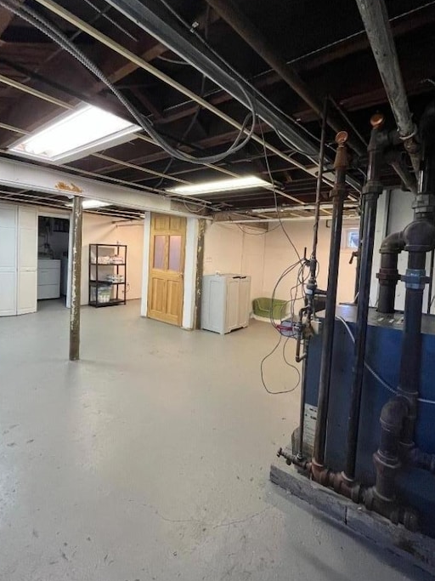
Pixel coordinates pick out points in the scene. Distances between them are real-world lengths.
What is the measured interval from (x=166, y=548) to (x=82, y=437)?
113 cm

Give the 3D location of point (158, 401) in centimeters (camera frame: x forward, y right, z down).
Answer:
(299, -58, 107)

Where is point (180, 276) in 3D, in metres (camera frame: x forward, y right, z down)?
(5.92, -0.74, -0.31)

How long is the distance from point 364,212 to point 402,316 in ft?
2.57

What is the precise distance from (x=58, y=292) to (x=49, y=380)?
5305mm

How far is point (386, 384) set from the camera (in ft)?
5.72

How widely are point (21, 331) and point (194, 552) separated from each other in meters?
4.70

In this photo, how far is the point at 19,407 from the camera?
270cm

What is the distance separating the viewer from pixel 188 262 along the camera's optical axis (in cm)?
579

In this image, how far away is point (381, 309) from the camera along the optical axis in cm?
209

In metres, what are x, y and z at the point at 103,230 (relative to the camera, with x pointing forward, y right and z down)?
(7.65, -3.00, -1.58)

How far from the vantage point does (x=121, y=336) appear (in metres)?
5.07

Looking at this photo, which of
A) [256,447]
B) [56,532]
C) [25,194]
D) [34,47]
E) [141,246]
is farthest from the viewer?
[141,246]

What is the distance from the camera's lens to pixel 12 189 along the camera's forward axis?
4.62 meters

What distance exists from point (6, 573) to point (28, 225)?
6034mm

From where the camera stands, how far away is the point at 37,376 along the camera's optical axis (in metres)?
3.37

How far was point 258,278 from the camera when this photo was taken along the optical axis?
23.8ft

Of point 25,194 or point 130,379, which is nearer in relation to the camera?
point 130,379

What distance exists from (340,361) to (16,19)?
2345mm

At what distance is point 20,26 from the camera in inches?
48.4

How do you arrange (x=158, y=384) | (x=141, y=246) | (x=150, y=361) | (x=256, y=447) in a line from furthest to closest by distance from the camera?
(x=141, y=246) > (x=150, y=361) > (x=158, y=384) > (x=256, y=447)

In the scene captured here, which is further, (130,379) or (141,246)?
(141,246)

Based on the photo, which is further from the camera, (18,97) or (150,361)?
(150,361)
